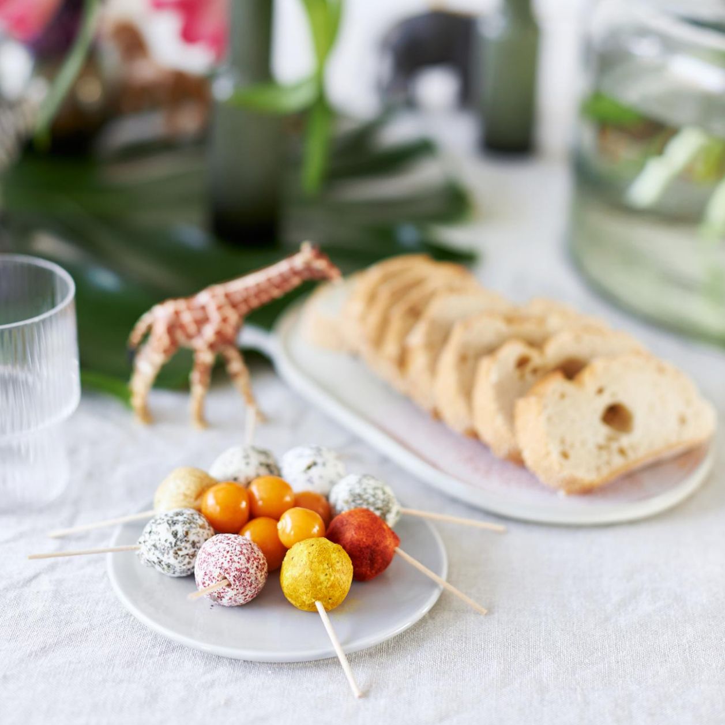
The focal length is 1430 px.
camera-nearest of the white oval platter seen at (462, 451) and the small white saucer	The small white saucer.
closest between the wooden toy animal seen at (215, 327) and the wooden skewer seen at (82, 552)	The wooden skewer.
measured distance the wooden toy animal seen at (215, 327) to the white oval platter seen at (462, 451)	14.2 cm.
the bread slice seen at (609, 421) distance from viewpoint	71.8 cm.
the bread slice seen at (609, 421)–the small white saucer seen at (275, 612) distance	21.1 cm.
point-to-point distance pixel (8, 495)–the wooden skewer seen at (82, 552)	7.2 cm.
